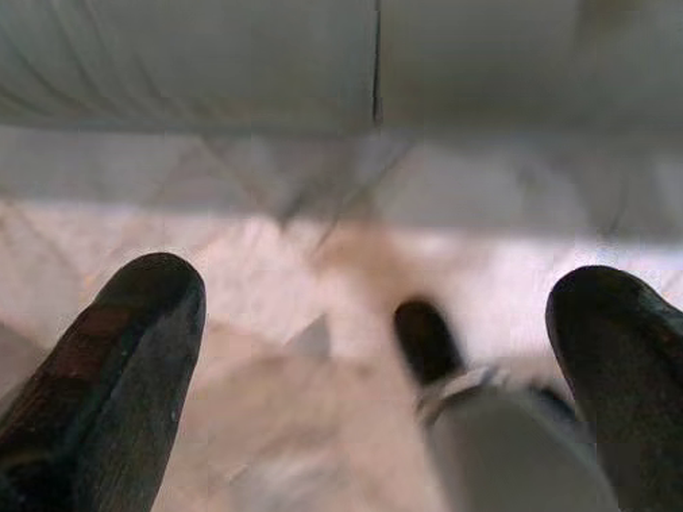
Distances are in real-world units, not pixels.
The straight-line distance between the spot at (16,224) and the spot at (255,330) is 37 cm.
In this image, the depth of the spot at (232,85) is roughly 31 cm.
The 3D distance between the spot at (201,418) and the spot at (169,370) comes to 65 cm.
The spot at (169,370) and the spot at (16,224) differ in depth, and the closer of them is the spot at (169,370).
The camera's distance to the spot at (224,188) is greater than its distance to the spot at (85,84) by 38 cm.
The depth of the spot at (201,418) is 69 cm.
Looking through the camera, the spot at (255,330) is about 69 cm away.
In the real scene, the spot at (232,85) and the spot at (224,188) are separated by 41 cm, point to point.
